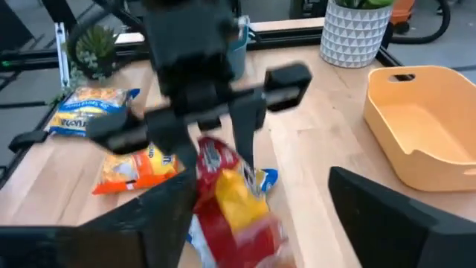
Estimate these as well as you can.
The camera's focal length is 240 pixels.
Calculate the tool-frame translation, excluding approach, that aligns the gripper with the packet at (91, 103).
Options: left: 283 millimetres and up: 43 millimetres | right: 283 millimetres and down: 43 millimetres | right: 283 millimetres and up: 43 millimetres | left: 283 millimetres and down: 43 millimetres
left: 283 millimetres and down: 43 millimetres
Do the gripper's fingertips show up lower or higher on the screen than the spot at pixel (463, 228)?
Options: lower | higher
higher
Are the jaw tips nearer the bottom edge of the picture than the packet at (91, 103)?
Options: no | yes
yes
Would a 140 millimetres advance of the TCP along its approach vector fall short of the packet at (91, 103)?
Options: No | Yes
Yes
